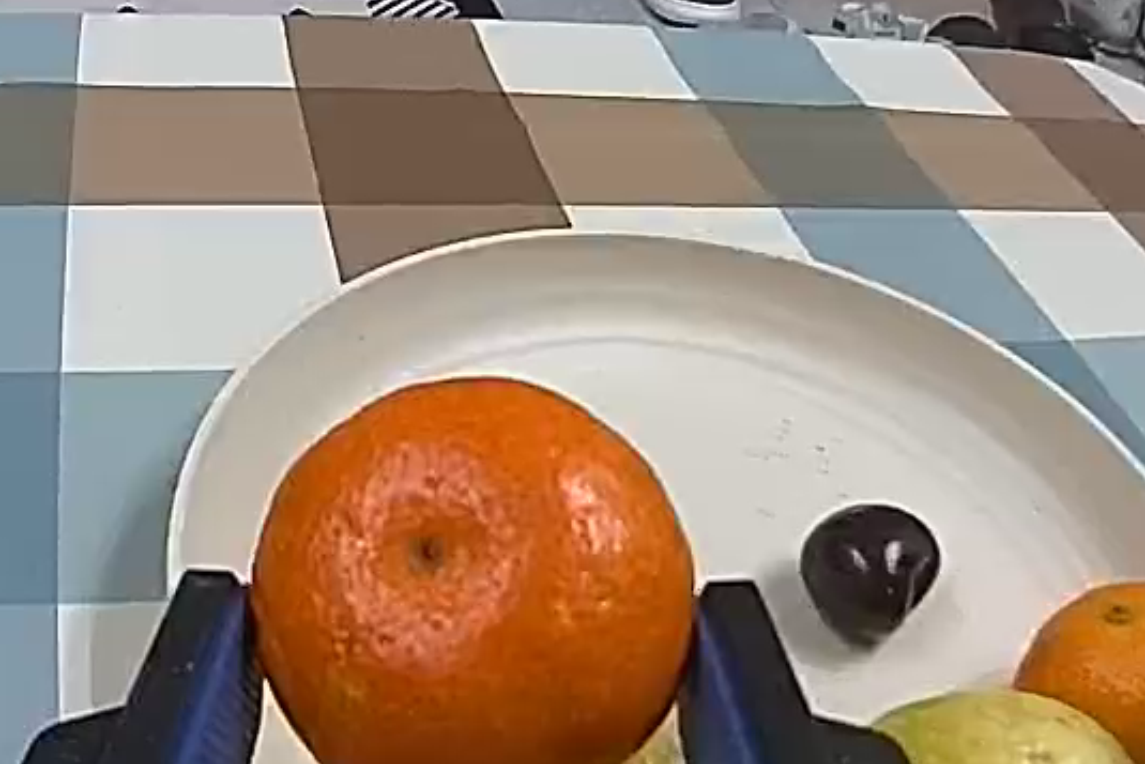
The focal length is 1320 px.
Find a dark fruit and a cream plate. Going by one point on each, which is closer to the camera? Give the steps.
Dark fruit: pixel (865, 566), depth ≈ 22.5 cm
Cream plate: pixel (782, 390), depth ≈ 29.3 cm
Depths: 22.5 < 29.3
Closer: dark fruit
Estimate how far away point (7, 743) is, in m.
0.196
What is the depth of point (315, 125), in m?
0.370
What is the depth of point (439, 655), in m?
0.106
